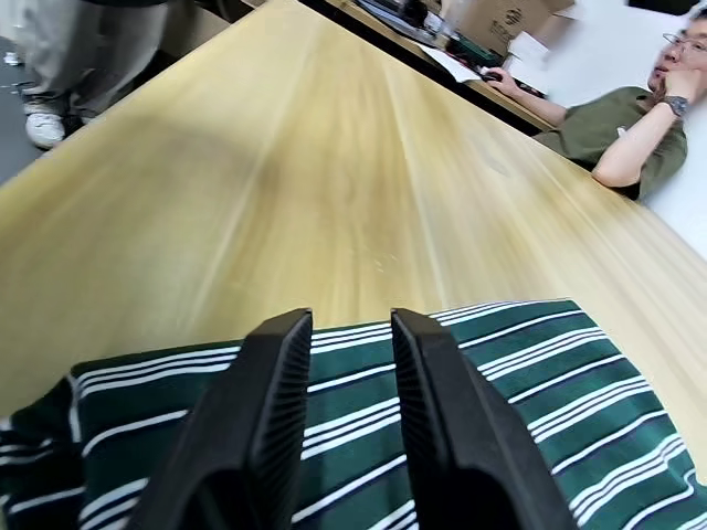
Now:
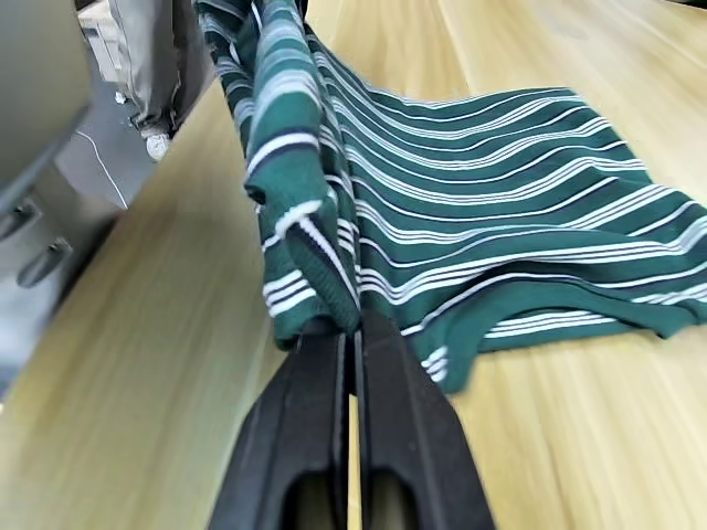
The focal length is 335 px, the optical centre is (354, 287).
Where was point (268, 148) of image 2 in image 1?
moved
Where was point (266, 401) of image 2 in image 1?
on the gripper
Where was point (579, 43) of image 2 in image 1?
[504, 179]
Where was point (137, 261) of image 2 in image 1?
out of view
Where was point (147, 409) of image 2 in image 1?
out of view
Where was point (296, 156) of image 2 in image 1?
moved
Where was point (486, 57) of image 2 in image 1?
[430, 172]
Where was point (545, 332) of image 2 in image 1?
out of view
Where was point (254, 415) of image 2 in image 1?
on the gripper
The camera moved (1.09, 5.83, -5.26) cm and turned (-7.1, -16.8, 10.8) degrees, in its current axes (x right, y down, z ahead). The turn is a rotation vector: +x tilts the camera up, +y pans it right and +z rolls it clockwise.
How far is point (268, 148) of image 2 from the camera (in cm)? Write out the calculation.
Same point in image 1: it moved, so can't triangulate
Depth by eye ≈ 8.4 cm
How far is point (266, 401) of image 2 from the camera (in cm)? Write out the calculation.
Same point in image 1: it moves with the camera, so can't triangulate
Depth by eye ≈ 6.4 cm
